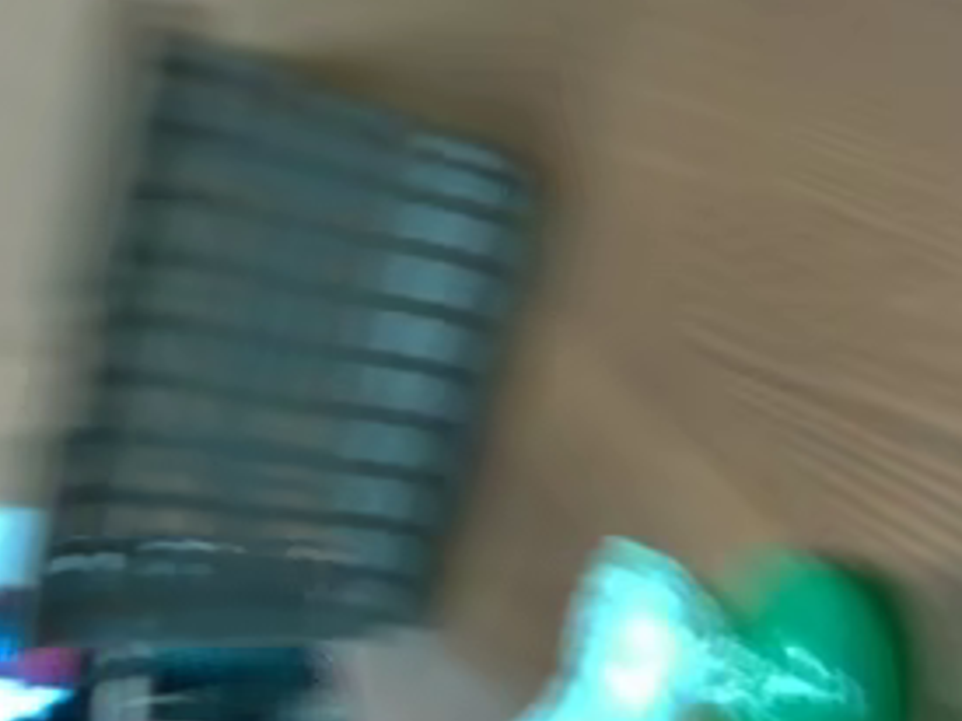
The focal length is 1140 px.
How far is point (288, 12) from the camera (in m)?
0.96
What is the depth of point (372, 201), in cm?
67.5
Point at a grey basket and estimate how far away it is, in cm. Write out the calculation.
Location: (313, 278)
Opposite edges: (234, 640), (346, 98)
Apparent size = sqrt((346 - 234)^2 + (640 - 98)^2) = 553 px
Actual size ≈ 34.8 cm
Depth = focal length * actual size / apparent size = 1140 * 34.8 / 553 = 71.7 cm
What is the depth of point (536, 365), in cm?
72.1
